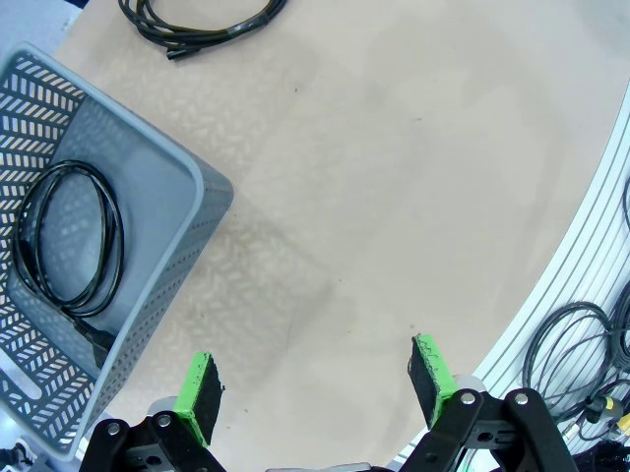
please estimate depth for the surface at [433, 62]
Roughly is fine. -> around 0.30m
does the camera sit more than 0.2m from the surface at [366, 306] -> yes
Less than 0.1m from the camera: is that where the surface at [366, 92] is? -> no
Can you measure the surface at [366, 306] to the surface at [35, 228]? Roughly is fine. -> around 0.37m
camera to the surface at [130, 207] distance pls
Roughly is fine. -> around 0.31m
